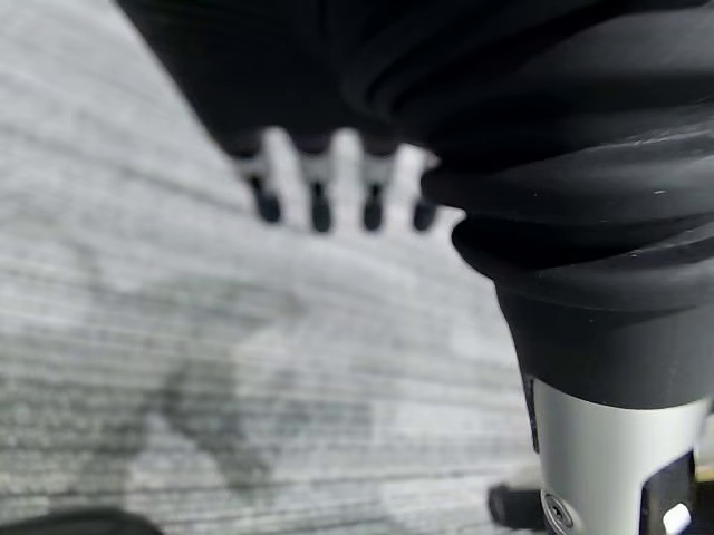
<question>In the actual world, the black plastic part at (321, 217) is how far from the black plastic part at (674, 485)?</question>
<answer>approximately 16.0 centimeters</answer>
